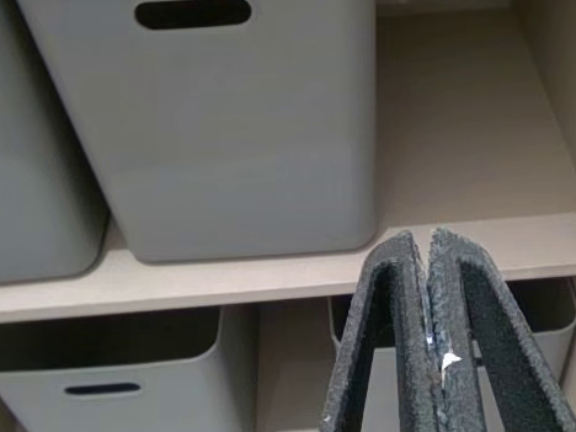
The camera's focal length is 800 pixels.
<question>Compute the norm of the vector from the smooth grey plastic tubs located at (208, 59) to point (85, 115). Write N/A for anything that's not in the picture.</question>
<answer>11.0 cm</answer>
<question>Report the depth value at point (78, 251).</question>
<answer>73.2 cm</answer>
<question>Straight-line distance, point (251, 396) to point (248, 126)?</question>
<answer>52.5 cm</answer>
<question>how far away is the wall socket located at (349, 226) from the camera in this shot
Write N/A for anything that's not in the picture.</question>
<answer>N/A</answer>
